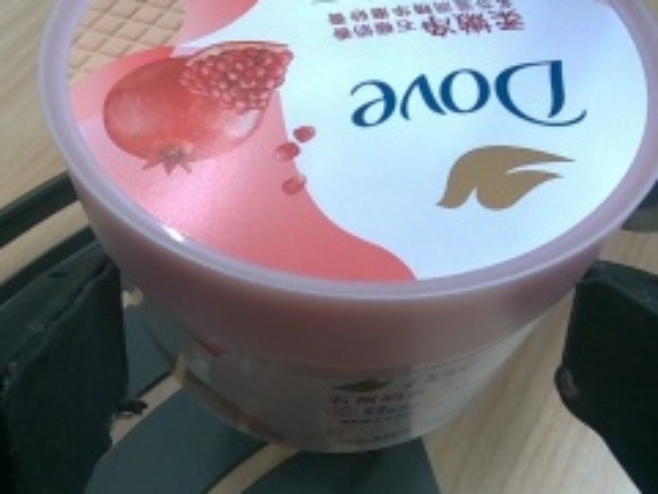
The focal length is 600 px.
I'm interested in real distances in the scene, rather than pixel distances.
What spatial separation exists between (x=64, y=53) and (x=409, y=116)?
4.7 centimetres

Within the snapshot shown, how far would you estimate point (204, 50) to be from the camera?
8.1 cm

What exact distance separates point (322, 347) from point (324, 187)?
19 millimetres

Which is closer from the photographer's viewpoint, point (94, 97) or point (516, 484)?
point (94, 97)

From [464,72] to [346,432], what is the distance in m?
0.058

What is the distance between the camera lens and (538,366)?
0.642 feet

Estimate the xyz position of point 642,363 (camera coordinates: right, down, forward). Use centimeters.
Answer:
(4.0, 1.5, 7.9)

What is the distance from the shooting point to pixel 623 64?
83 millimetres

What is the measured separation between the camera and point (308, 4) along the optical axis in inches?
3.39

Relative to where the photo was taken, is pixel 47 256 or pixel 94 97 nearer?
pixel 94 97

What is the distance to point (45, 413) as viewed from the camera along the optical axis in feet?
0.219

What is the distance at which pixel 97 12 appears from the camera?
0.275 feet

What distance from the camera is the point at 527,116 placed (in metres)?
0.077

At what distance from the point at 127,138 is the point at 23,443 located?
37mm

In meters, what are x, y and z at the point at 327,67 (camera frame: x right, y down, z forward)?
(0.000, -0.024, 0.080)

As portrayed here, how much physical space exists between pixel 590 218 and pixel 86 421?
0.068 metres

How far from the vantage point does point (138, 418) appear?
18.8 centimetres

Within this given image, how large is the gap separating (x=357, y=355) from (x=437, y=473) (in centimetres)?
12.1

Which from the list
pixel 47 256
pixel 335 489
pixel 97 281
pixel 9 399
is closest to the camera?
pixel 9 399

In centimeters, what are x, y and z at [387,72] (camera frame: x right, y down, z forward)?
(0.8, -2.3, 8.0)

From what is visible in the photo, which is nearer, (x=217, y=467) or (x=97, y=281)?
(x=97, y=281)

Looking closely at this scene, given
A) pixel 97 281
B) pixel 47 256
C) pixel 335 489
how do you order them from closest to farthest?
pixel 97 281 → pixel 335 489 → pixel 47 256

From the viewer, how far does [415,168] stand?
2.81 inches
